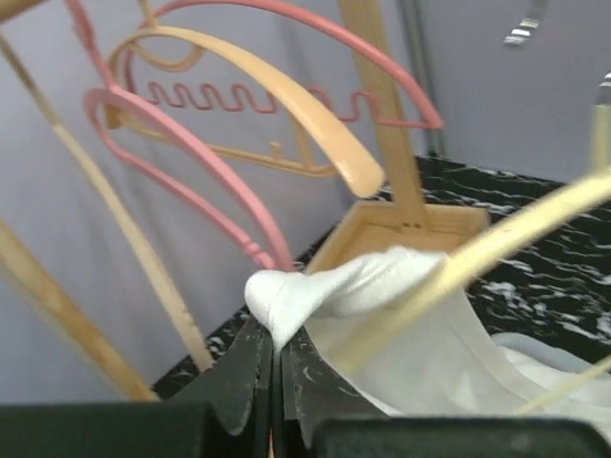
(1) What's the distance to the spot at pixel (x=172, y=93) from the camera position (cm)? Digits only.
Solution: 69.8
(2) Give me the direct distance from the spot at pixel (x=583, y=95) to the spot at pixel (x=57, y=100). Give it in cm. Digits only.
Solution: 76.9
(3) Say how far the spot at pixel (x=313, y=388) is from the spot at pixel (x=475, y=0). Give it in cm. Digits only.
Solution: 90.3
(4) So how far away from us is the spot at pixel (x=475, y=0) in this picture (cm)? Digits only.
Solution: 84.8
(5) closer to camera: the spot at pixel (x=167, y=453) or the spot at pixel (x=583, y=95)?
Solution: spot at pixel (x=167, y=453)
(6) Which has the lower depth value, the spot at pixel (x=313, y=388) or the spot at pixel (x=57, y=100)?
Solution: spot at pixel (x=313, y=388)
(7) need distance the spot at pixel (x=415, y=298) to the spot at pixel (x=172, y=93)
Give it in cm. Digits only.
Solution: 61.7
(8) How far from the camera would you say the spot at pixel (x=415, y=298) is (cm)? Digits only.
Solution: 16.1
